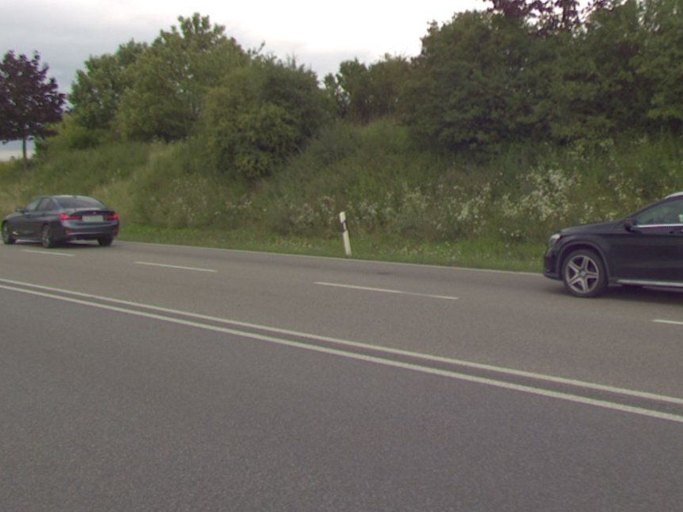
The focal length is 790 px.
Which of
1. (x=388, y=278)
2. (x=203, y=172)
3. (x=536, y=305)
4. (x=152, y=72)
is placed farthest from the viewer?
(x=152, y=72)

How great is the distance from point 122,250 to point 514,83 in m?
12.0

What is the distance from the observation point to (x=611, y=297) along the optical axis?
35.2ft

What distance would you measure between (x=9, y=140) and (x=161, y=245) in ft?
103

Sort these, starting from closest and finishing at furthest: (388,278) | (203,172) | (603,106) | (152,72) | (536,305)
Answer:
(536,305), (388,278), (603,106), (203,172), (152,72)

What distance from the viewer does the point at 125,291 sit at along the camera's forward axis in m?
12.8

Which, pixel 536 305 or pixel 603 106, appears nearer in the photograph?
pixel 536 305

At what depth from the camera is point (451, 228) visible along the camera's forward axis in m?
20.0

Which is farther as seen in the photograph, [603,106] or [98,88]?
[98,88]

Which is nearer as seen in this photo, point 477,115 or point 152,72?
point 477,115

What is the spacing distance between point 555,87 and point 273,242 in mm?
9915

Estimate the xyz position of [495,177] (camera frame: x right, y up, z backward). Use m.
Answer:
(4.28, 2.10, -21.55)

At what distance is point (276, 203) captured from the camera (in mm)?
26958

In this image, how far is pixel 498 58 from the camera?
2225 cm

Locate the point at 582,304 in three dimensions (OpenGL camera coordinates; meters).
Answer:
(3.25, -0.64, -10.54)

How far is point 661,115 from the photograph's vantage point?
1807cm

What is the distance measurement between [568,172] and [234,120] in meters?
14.4

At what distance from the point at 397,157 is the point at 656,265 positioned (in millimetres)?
16459

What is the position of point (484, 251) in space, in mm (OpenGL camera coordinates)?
(3420, 104, -18672)

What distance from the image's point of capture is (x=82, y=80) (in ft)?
197

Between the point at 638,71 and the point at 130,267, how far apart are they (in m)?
12.9

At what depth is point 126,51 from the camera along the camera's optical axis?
6064cm

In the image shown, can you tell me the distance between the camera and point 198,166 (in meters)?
34.2
